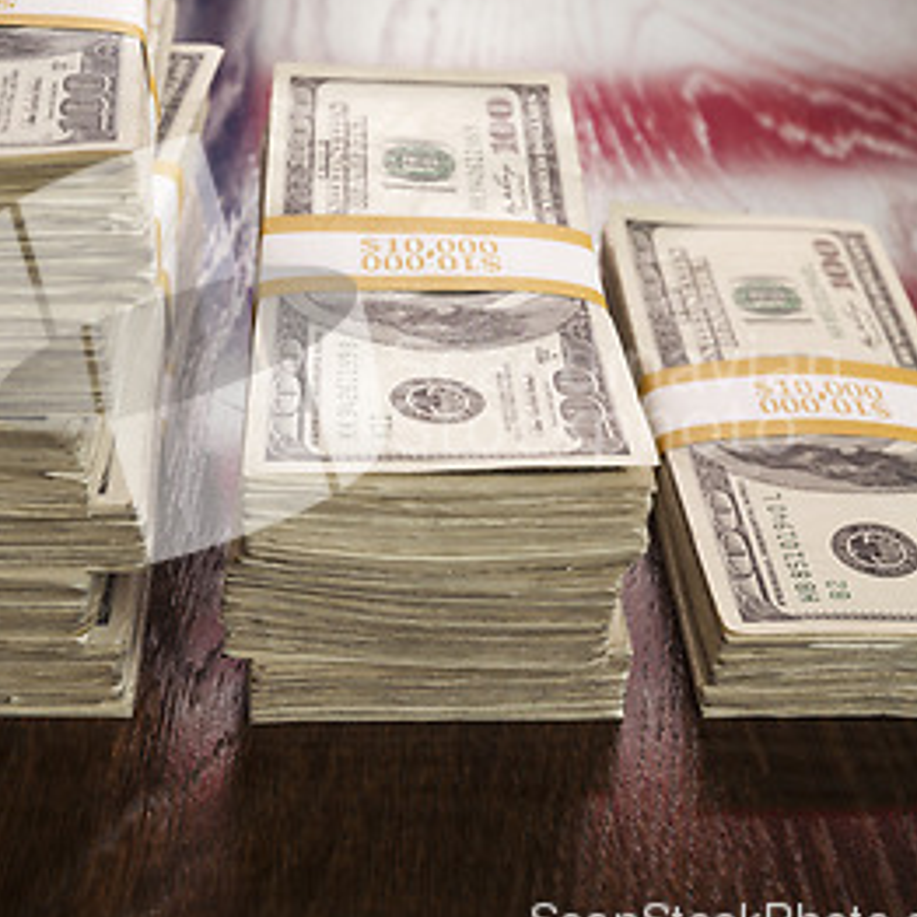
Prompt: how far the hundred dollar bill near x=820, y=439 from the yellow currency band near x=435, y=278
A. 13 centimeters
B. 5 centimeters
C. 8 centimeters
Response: C.

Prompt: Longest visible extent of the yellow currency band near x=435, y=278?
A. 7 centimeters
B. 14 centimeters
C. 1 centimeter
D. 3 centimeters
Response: A.

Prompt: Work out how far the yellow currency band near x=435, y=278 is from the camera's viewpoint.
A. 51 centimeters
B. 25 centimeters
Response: A.

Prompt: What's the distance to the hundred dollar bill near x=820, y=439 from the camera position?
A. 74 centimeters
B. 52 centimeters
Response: B.

